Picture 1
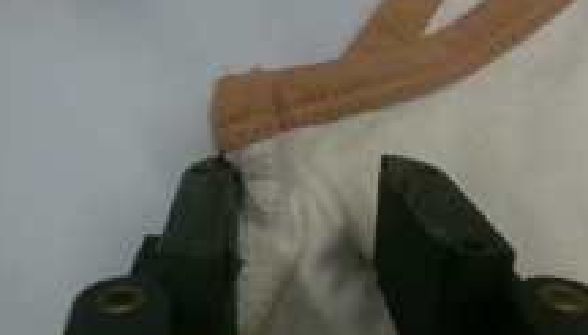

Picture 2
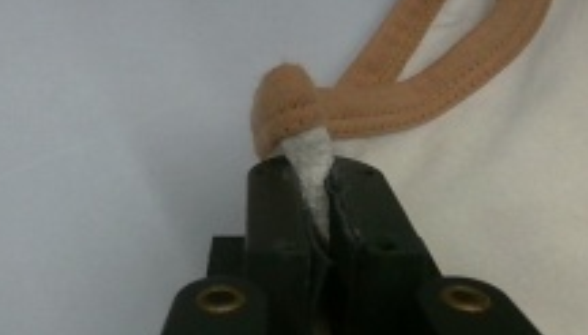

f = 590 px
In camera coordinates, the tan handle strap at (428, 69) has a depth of 5.7 in.
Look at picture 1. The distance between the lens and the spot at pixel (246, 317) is 3.6 in.
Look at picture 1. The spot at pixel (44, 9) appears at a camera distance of 4.9 in.
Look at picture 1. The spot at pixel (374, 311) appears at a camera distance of 3.6 in.
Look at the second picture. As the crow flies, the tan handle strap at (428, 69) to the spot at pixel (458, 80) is 0.3 in.
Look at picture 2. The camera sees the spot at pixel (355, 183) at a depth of 3.7 in.
